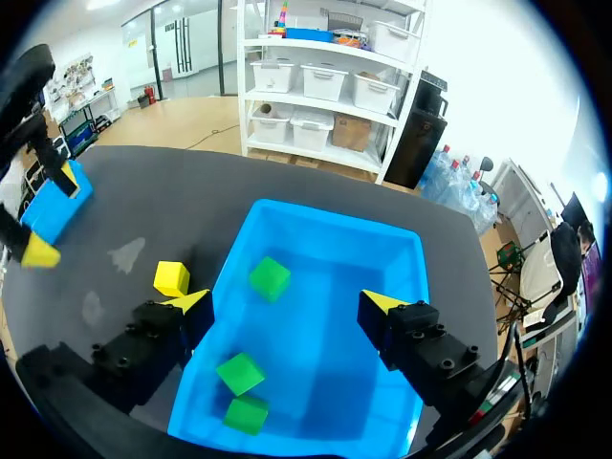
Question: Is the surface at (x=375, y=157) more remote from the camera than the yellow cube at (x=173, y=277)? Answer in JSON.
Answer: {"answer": true}

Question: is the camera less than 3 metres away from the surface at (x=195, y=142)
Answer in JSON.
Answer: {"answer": true}

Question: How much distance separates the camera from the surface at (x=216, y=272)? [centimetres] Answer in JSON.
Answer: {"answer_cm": 22}

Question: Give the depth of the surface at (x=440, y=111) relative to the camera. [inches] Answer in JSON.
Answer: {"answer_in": 41}

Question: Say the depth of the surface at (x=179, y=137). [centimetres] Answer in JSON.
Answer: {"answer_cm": 176}

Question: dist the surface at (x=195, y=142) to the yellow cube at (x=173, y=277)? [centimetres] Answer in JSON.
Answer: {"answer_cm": 190}

